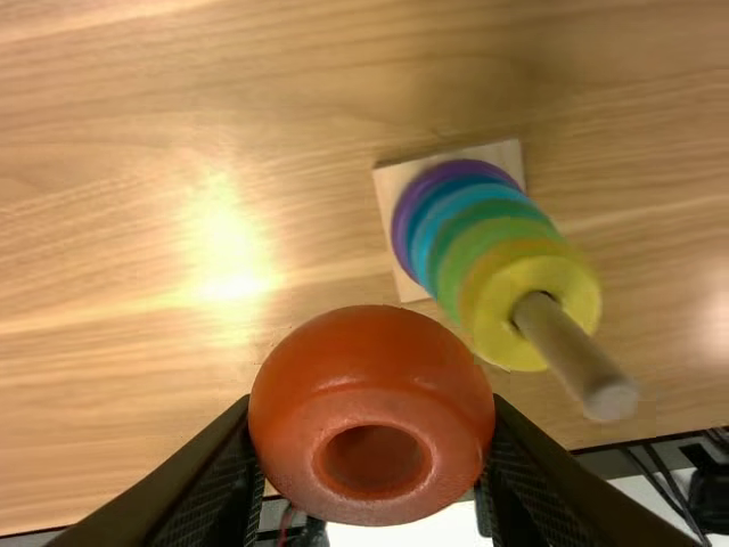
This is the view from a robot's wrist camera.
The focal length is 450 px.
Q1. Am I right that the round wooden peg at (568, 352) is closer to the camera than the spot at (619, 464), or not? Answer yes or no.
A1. yes

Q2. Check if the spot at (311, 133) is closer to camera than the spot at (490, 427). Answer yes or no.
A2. no

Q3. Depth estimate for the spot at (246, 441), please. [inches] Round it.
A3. 3 inches

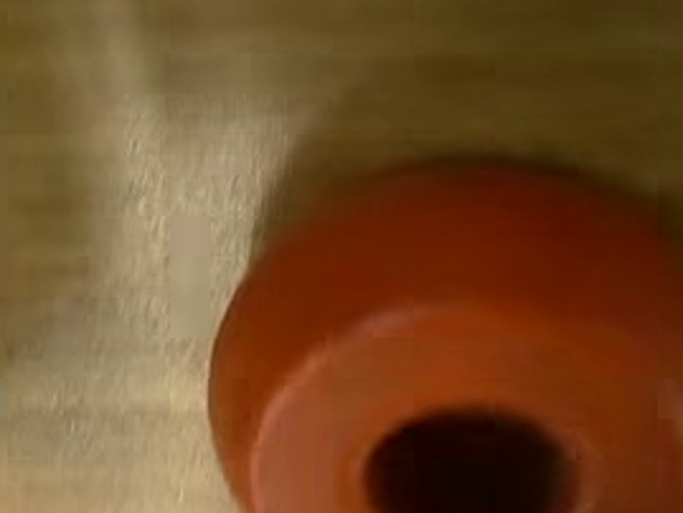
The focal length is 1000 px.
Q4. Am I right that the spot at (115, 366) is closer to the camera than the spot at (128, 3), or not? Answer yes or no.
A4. no

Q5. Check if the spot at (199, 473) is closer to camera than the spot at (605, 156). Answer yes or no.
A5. no

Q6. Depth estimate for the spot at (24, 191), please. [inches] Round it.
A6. 4 inches

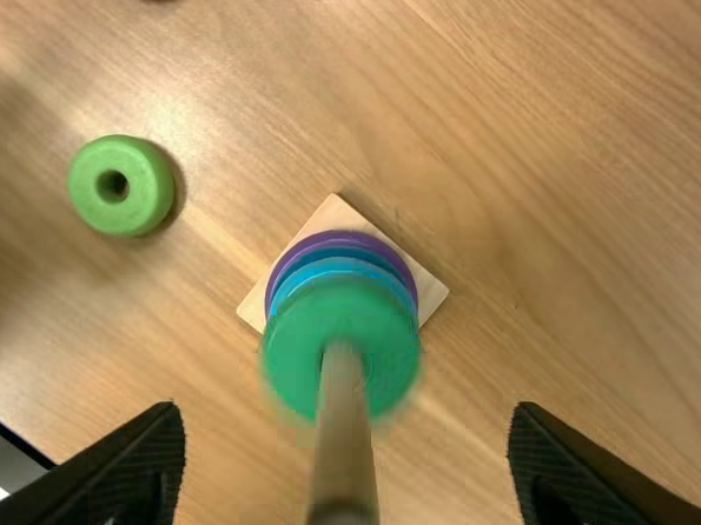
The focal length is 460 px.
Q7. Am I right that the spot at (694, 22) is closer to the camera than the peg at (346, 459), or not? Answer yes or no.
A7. no

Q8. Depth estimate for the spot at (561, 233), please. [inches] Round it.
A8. 10 inches

